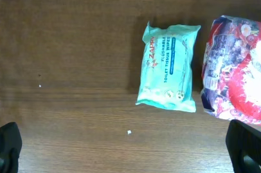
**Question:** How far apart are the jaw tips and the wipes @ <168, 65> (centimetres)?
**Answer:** I estimate 19.4 centimetres.

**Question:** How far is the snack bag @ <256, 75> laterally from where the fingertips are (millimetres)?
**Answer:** Estimate: 163 millimetres right.

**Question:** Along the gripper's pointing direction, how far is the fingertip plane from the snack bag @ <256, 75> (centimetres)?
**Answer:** The snack bag @ <256, 75> is 15.2 centimetres ahead.

